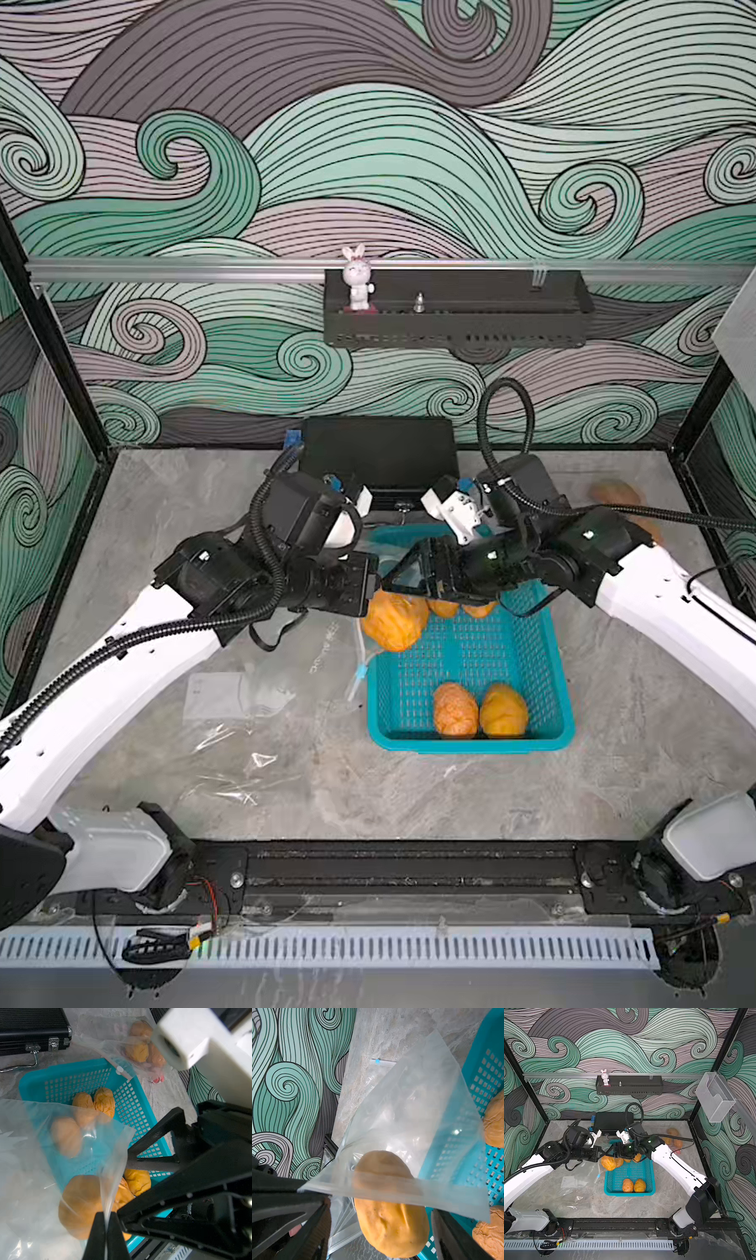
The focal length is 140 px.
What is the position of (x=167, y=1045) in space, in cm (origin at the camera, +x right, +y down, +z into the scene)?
(2.5, -5.1, 9.3)

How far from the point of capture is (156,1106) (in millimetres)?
543

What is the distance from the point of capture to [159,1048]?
0.334 ft

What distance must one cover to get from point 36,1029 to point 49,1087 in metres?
0.14

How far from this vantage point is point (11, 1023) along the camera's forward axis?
0.27 meters

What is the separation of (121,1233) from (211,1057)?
0.350ft

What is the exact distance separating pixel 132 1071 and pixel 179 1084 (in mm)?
362

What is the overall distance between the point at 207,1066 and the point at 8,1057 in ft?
1.39

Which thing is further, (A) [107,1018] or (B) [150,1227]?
(A) [107,1018]

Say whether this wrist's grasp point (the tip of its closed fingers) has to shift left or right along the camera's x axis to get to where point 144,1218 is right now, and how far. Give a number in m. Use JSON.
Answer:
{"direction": "right", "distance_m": 0.026}

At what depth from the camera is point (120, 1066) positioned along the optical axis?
1.084 ft

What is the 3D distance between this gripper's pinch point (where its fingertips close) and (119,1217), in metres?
0.01

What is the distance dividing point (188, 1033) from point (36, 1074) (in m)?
0.26

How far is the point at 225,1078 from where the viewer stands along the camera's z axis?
102mm

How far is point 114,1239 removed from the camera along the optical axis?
2.71 inches

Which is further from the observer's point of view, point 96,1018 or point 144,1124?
point 96,1018

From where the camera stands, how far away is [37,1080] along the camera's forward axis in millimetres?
246

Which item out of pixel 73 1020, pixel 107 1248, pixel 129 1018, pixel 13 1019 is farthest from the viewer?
pixel 129 1018

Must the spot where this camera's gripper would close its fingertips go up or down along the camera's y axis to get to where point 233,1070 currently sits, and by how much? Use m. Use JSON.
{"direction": "up", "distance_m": 0.086}

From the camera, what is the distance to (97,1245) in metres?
0.06

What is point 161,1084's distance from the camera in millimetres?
584

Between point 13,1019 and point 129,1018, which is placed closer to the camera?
point 13,1019

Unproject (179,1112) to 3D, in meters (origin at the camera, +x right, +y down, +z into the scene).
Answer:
(0.050, -0.019, 0.147)

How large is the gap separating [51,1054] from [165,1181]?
437 millimetres

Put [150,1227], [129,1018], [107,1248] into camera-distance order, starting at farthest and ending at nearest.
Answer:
1. [129,1018]
2. [150,1227]
3. [107,1248]

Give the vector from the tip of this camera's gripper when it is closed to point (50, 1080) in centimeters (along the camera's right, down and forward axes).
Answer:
(-13.8, -15.3, 17.4)

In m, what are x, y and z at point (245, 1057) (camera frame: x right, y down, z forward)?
(0.061, -0.037, 0.085)
